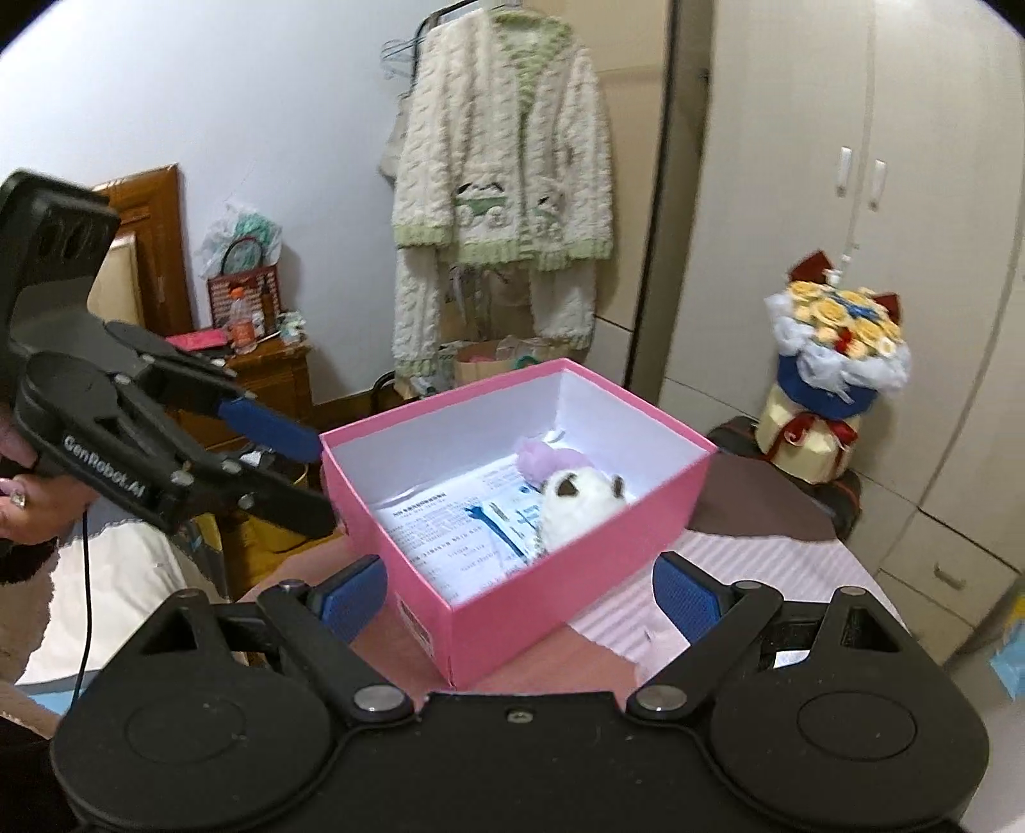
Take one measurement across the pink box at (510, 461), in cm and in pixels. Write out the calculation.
True size ≈ 23.1 cm
Edge pixels: (461, 387), (600, 595)
Size in the image = √((600 - 461)² + (595 - 387)²) = 250 px
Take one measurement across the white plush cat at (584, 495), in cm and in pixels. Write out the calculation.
True size ≈ 7.5 cm
Edge pixels: (539, 519), (620, 477)
Size in the image = √((620 - 539)² + (519 - 477)²) = 91 px
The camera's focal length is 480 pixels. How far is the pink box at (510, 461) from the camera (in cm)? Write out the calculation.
Distance from the camera = focal length × true size / size in the image = 480 × 23.1 / 250 = 44.4 cm
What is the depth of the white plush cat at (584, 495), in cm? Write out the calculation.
Distance from the camera = focal length × true size / size in the image = 480 × 7.5 / 91 = 39.6 cm
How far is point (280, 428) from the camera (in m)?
0.219
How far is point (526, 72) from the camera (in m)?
0.836
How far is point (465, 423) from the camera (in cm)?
47.5
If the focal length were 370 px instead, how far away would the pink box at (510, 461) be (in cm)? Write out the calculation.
Distance from the camera = focal length × true size / size in the image = 370 × 23.1 / 250 = 34.2 cm
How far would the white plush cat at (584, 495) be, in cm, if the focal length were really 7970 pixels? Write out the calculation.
Distance from the camera = focal length × true size / size in the image = 7970 × 7.5 / 91 = 656.9 cm
